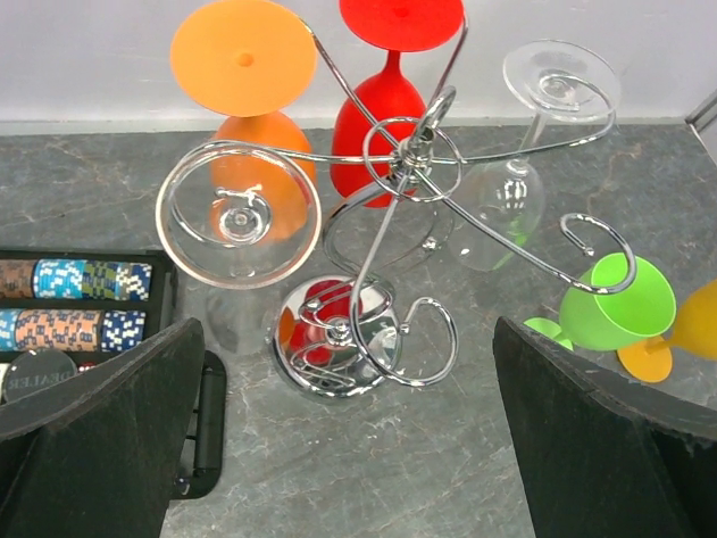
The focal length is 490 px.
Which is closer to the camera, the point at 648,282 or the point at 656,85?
the point at 648,282

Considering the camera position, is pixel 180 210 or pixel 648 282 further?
pixel 648 282

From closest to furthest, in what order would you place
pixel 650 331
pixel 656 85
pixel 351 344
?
1. pixel 650 331
2. pixel 351 344
3. pixel 656 85

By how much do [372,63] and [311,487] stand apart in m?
0.51

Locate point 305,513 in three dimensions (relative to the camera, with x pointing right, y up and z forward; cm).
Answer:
(-5.1, -23.5, 46.9)

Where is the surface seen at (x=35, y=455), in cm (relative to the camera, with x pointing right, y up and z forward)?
(-4.6, -2.7, 6.9)

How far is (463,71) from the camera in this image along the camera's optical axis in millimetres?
677

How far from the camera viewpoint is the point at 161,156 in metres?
0.62

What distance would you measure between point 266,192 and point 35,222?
45.9cm

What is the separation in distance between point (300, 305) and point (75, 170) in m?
0.33

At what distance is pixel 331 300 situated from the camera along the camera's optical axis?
1.773 feet

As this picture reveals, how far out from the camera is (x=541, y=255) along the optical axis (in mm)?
652

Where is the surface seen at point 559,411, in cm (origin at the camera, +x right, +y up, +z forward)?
(4.2, -2.9, 10.1)

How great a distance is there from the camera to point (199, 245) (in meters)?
0.21

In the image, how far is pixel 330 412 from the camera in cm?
51.5

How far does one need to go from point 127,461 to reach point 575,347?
59.3 centimetres

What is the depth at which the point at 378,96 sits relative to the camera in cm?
34.9

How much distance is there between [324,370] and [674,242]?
54.6 cm

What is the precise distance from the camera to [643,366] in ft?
1.97

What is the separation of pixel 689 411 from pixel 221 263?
17.5 centimetres

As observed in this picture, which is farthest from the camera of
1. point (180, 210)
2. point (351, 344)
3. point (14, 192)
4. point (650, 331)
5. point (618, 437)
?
point (14, 192)

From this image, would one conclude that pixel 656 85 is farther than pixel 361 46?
Yes

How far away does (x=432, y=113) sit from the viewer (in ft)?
0.80
